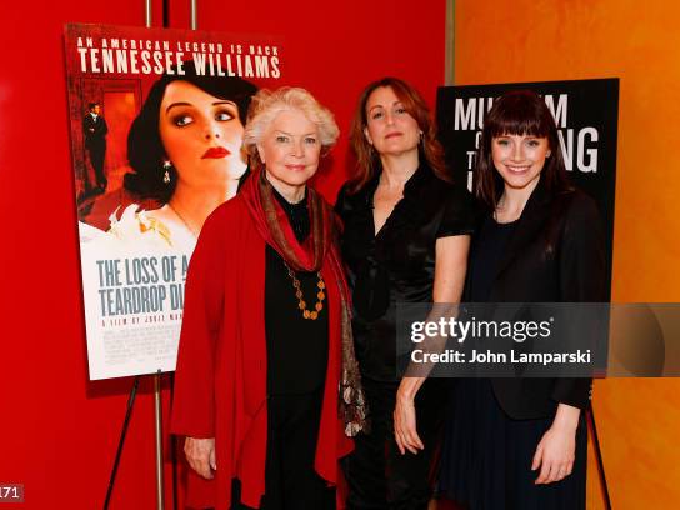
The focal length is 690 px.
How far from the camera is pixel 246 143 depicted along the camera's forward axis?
222 cm

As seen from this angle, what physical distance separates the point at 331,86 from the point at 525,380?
183cm

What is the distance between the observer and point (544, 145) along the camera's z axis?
2.07 m

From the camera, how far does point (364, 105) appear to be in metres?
2.34

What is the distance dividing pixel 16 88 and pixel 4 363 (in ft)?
3.67

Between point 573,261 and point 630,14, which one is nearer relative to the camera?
point 573,261

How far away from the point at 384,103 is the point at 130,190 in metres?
0.90

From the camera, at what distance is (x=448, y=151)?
2.82 m

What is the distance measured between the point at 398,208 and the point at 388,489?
93 centimetres

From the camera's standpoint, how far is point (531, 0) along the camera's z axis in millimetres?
3012

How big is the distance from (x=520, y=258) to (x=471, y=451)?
2.15ft

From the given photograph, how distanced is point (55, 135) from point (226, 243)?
3.96 ft

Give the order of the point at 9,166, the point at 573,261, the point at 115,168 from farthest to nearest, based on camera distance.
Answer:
1. the point at 9,166
2. the point at 115,168
3. the point at 573,261

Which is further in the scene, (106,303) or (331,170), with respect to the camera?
(331,170)

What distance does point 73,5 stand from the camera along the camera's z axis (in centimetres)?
281

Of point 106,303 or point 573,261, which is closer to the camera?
point 573,261

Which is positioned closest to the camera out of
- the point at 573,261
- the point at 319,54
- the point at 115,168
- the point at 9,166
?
the point at 573,261

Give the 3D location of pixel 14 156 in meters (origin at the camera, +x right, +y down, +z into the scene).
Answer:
(-1.31, -0.40, 2.78)

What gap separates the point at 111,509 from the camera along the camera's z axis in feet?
10.2

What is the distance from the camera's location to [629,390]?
8.61 feet

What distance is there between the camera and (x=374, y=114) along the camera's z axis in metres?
2.29

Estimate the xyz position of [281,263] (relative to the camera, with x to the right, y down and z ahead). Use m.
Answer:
(-0.18, 0.02, 2.12)

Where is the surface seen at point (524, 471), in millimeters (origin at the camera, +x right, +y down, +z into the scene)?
(549, 646, 2077)
